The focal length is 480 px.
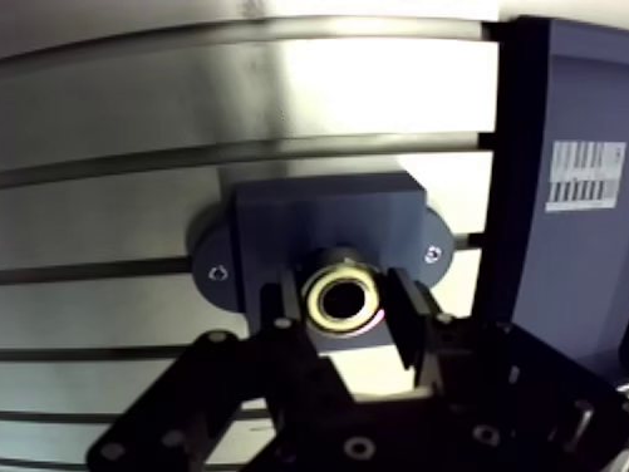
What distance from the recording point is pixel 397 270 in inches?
7.09

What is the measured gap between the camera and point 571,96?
0.20m

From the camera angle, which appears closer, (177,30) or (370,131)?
(177,30)

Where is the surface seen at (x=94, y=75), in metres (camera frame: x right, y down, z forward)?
(-0.086, -0.064, 0.170)

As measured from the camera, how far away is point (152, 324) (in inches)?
8.76

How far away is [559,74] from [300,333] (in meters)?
0.17

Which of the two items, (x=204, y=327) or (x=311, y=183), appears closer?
(x=311, y=183)

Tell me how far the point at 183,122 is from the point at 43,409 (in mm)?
192

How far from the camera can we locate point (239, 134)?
0.19 meters

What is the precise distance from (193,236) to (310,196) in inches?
2.31

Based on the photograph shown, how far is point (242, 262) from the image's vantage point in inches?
7.28

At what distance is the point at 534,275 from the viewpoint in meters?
0.24

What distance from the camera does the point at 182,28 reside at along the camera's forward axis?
0.17m

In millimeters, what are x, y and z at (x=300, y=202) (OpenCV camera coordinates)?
(-5, -12, 180)

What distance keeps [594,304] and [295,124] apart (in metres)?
0.21

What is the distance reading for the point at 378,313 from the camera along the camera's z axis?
179 mm

